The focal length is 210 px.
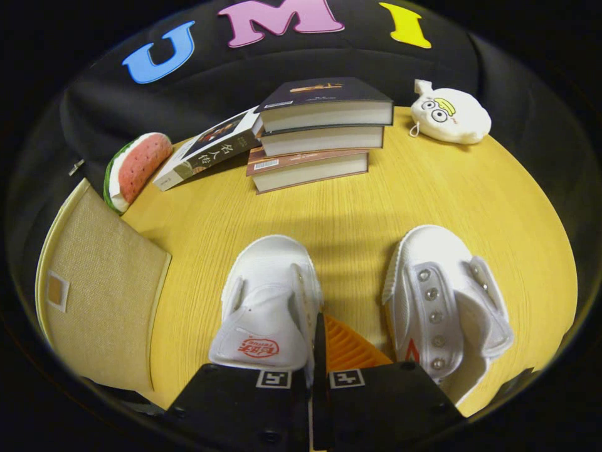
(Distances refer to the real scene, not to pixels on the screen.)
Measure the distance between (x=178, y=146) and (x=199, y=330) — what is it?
2.172 feet

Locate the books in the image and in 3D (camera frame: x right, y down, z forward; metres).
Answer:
[317, 135], at (0.020, -0.131, 0.236)

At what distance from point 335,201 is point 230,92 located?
604mm

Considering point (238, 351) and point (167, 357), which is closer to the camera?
point (238, 351)

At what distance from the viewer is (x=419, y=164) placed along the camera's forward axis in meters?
0.259

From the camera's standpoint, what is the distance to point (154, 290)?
0.690ft

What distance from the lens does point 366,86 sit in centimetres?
24.4

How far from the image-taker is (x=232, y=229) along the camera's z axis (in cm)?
25.6

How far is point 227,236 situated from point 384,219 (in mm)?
189

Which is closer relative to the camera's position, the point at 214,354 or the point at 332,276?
the point at 214,354

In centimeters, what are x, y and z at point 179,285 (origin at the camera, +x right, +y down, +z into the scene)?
(-15.8, 8.6, 22.1)

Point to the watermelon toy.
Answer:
(137, 168)

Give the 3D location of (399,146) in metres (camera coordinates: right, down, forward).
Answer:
(0.166, -0.157, 0.298)

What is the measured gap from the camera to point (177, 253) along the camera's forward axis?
256 mm

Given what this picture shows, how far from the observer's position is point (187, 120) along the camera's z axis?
1.886 feet

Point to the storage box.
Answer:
(104,282)

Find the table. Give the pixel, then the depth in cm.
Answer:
(342,213), 23.2 cm

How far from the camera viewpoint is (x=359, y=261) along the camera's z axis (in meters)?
0.189

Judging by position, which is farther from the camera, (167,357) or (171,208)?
(171,208)

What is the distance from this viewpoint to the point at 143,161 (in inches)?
15.73

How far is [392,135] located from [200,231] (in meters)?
0.381
